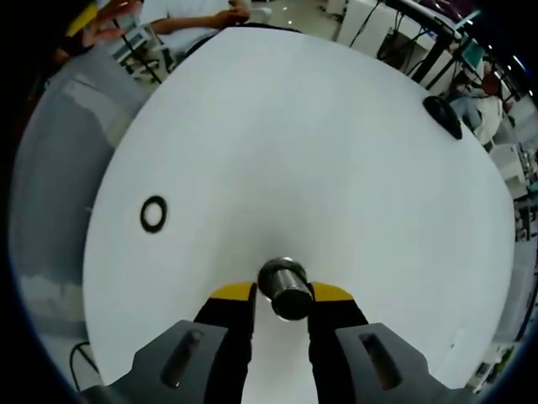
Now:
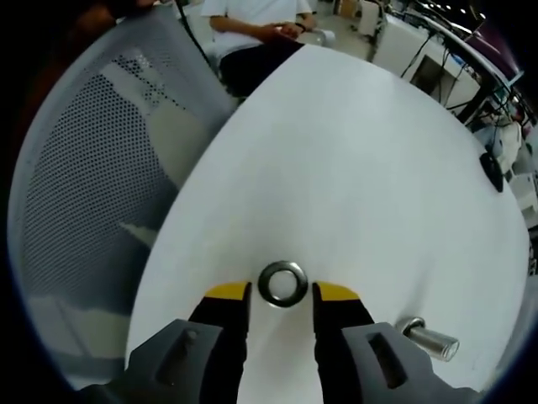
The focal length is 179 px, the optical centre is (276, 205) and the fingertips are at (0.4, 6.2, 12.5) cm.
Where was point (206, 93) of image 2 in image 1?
[121, 88]
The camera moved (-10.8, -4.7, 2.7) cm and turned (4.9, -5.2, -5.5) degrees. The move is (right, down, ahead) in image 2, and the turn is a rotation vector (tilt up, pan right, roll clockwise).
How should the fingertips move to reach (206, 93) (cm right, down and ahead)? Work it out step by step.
Same point in image 1: (121, 88)
Lens distortion: too large to triangulate
Depth ≈ 14.5 cm
Right of the camera ≈ -7.1 cm
Down from the camera ≈ -11.4 cm
Offset = (right, down, depth) - fingertips = (-7.1, -11.4, 14.5) - (0.4, 6.2, 12.5) = (-7.5, -17.6, 2.0) cm
Between the fingers? no
